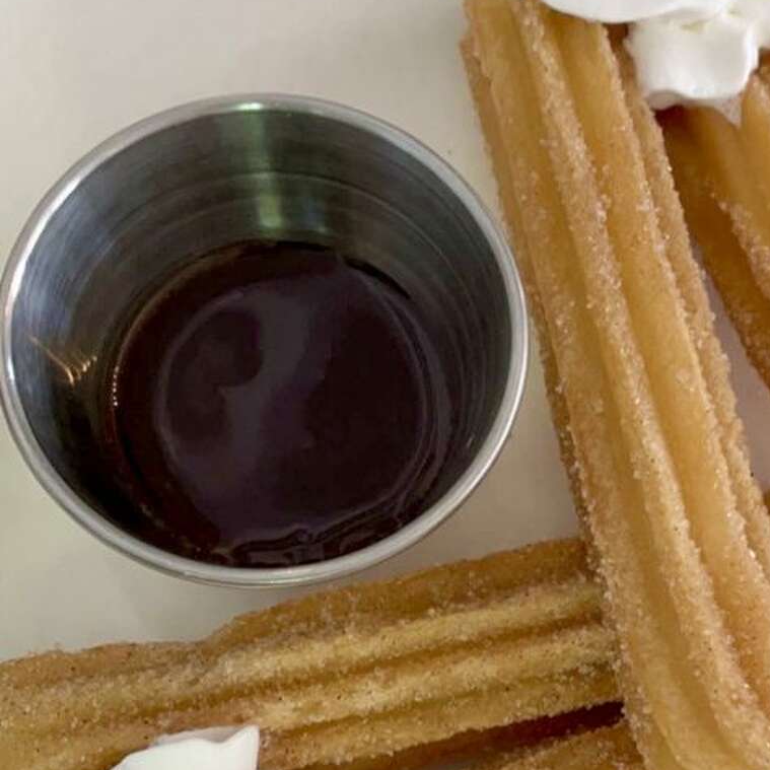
- Tell me how far into the scene the spot at pixel column 416, row 705 sits, measured from the camera. [cm] Just the number.
= 27.8
- distance camera the churro at column 646, row 412
[cm] Just the number.
= 27.5
- Distance from camera to the chocolate sauce at column 276, row 407: does it exceed 12cm?
= yes
- Using depth, how far is the churro at column 646, row 412 from the spot at pixel column 498, row 2, in cm? Just the number.
= 6.2
- What distance is the spot at pixel column 717, row 613 from the camera at, in cm? Just the number.
= 27.0
- Range to the spot at pixel column 498, row 2, in cm? Just the number.
= 29.6
